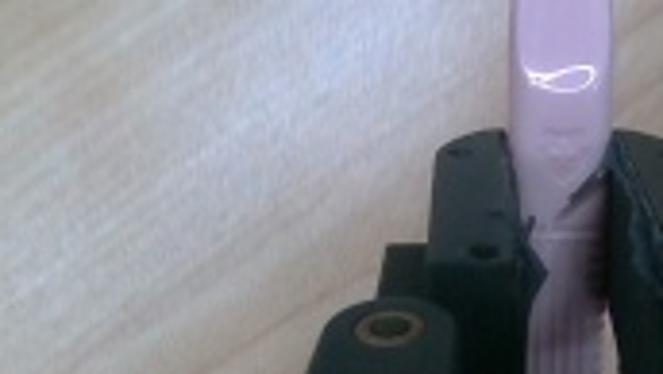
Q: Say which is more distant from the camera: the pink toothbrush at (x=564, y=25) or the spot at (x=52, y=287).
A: In terms of distance to the camera, between the pink toothbrush at (x=564, y=25) and the spot at (x=52, y=287) the larger belongs to the spot at (x=52, y=287).
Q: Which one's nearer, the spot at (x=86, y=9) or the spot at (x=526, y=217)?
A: Of the spot at (x=86, y=9) and the spot at (x=526, y=217), the shallower in depth is the spot at (x=526, y=217).
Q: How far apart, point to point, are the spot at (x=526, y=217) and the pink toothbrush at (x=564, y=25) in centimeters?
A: Taking depth into account, the spot at (x=526, y=217) and the pink toothbrush at (x=564, y=25) are 2.2 cm apart.
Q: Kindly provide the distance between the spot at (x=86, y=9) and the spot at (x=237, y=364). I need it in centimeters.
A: The real-world distance between the spot at (x=86, y=9) and the spot at (x=237, y=364) is approximately 7.0 cm.
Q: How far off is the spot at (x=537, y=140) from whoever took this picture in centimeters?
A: The spot at (x=537, y=140) sits 9.0 cm from the camera.
